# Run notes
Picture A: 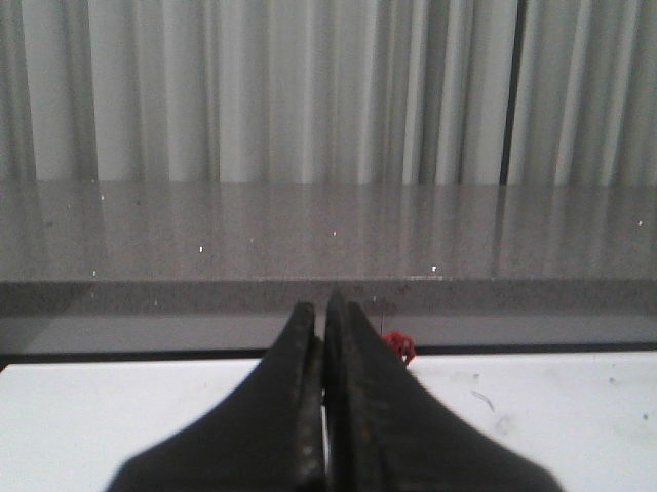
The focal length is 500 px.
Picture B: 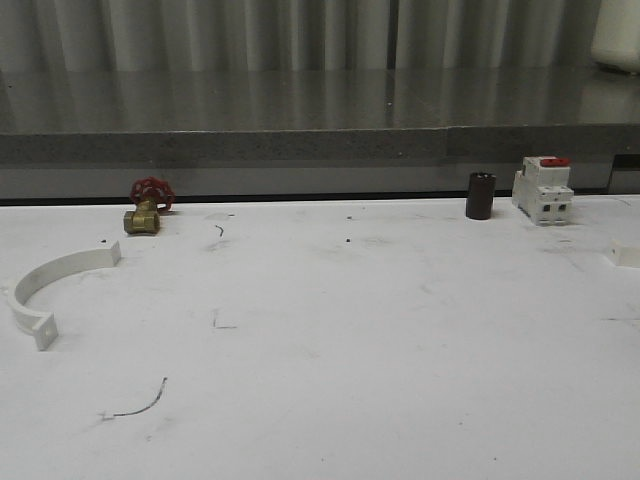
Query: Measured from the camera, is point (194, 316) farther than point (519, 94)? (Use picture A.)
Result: Nope
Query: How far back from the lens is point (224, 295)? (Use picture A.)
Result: 57.0 cm from the camera.
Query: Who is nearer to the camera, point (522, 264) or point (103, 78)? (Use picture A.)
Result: point (522, 264)
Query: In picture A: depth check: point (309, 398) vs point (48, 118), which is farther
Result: My answer is point (48, 118).
